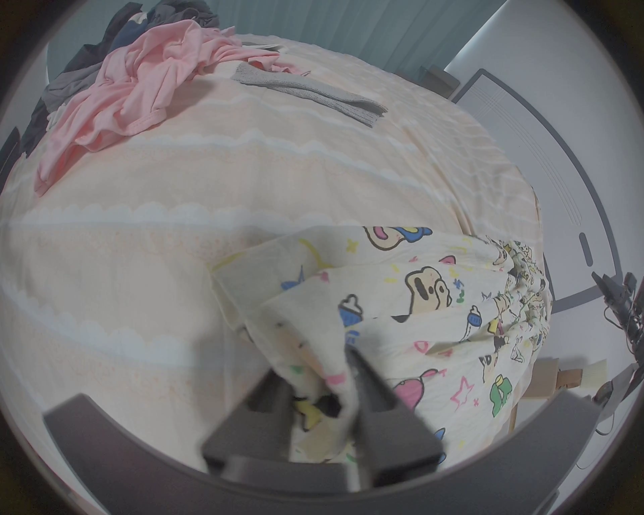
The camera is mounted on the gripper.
(1) The spot at (468,240) and the spot at (411,391): which of them is farther from the lens? Tell me briefly.
Solution: The spot at (468,240), by depth.
(2) I'm checking: the spot at (322,106) further than 120 mm from the camera?
Solution: Yes.
(3) The spot at (322,106) to the spot at (224,127), how far? Tell me briefly.
Solution: Close to 136 mm.
(4) What is the distance between the camera and the spot at (224,127)? Answer in a sentence.
Solution: It's 119 mm away.
(5) how far past the spot at (338,204) is the spot at (348,160), depth-wise
Tell me briefly.
Solution: About 25 mm further away.
